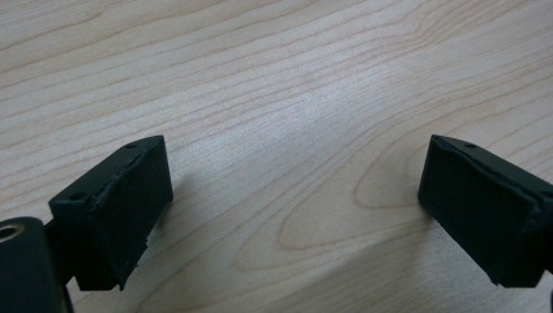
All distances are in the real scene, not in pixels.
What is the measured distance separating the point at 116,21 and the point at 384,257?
0.492 feet

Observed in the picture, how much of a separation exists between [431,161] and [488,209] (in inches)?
0.83

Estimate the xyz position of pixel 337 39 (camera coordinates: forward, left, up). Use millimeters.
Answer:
(127, -27, 53)

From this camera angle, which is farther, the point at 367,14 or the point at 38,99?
the point at 367,14

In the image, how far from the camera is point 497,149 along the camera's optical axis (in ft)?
0.35

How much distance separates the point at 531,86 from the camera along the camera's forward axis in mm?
118

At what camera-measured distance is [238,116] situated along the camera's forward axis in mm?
111

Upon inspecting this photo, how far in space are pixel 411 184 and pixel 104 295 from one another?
10.7 cm

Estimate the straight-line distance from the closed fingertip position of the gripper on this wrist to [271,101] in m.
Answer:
0.03

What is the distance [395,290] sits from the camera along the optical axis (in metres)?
0.09

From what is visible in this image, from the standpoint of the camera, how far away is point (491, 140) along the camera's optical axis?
108 mm

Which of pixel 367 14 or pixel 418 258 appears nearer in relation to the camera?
pixel 418 258

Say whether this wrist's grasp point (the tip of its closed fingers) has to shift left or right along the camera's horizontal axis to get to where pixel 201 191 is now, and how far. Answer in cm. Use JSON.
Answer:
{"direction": "left", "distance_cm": 3.6}

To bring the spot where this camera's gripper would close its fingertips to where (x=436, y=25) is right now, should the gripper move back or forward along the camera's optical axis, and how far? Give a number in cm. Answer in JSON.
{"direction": "forward", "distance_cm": 2.0}

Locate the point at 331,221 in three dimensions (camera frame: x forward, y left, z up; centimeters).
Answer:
(9.5, -1.9, -2.2)

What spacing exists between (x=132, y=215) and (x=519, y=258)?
8.9 centimetres

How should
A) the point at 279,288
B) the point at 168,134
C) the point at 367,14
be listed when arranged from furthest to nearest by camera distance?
the point at 367,14, the point at 168,134, the point at 279,288

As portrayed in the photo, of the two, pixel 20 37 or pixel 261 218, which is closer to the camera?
pixel 261 218

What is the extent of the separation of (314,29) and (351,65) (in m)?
0.03

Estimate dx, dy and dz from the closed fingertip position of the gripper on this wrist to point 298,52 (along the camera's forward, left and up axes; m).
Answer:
(0.012, 0.001, 0.048)

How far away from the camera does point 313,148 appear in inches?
4.17

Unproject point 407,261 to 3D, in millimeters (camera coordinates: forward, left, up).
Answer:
(90, -42, -34)

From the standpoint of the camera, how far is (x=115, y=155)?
2.96 inches

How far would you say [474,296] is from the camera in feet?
0.28

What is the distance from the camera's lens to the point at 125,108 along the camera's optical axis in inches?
4.42

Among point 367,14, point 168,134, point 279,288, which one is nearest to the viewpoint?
point 279,288

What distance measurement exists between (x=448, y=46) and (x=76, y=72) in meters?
0.16
